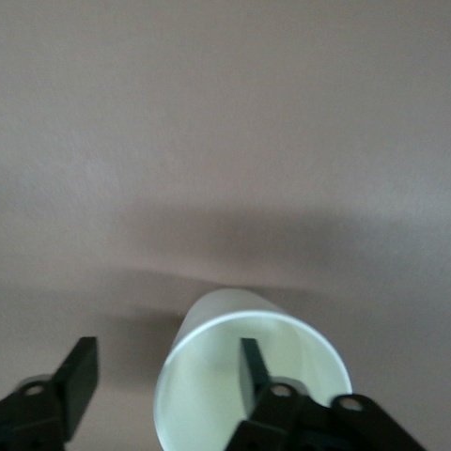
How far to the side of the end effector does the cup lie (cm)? 1.5cm right
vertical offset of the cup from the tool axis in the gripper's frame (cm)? 3.3cm down
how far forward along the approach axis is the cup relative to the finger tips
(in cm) 2.5cm
